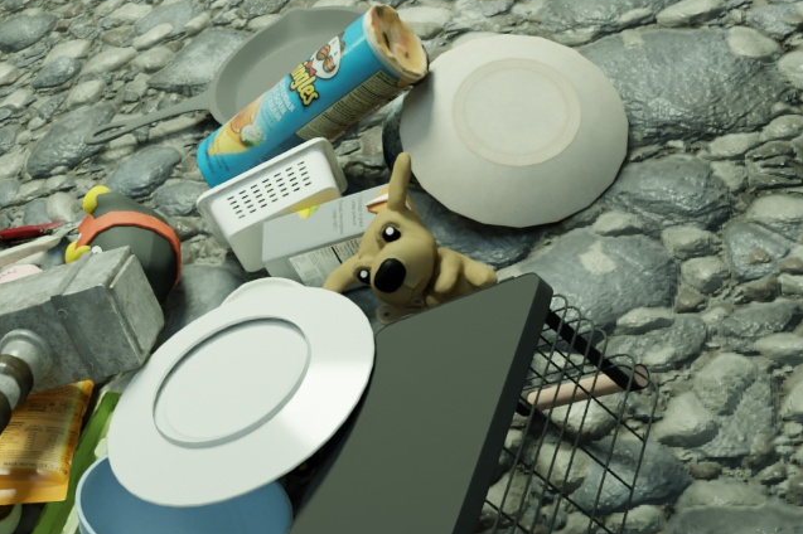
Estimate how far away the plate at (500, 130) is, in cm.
96.3
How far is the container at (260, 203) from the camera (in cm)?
101.7
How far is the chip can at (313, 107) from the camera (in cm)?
102.9
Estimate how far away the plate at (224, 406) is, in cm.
81.5
